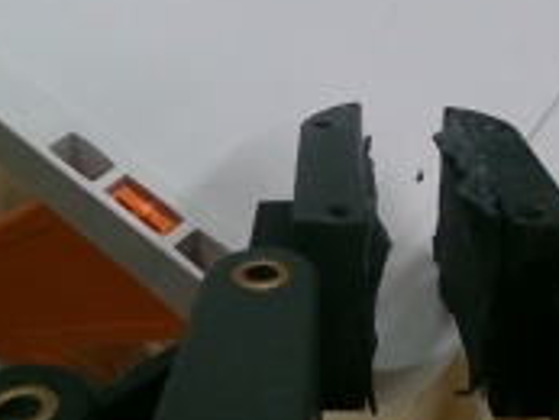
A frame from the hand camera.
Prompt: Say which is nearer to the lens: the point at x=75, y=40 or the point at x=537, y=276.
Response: the point at x=537, y=276

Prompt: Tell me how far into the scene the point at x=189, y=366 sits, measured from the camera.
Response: 0.061 meters

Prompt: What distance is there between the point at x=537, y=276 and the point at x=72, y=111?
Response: 0.081 meters

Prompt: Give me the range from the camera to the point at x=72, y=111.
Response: 0.120 meters

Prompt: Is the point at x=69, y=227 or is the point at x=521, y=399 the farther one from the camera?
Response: the point at x=69, y=227

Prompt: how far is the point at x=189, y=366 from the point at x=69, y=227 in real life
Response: 0.071 meters

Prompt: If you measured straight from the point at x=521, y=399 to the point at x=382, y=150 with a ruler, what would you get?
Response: 0.046 meters

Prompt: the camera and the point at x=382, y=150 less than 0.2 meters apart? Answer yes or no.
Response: yes

